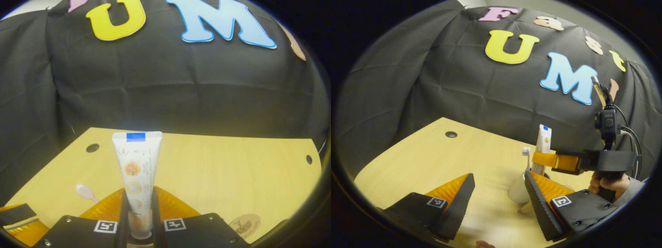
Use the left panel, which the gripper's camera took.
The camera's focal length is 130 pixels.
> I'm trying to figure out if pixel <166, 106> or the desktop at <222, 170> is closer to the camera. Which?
The desktop at <222, 170>.
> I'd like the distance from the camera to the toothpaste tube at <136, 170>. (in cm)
9.9 cm.
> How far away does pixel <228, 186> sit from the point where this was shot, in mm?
254 mm.
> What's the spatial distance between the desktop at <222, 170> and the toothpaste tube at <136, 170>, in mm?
286 mm.
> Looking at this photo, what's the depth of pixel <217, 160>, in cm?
34.2 cm.
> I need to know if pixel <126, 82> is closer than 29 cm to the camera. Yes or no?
No.
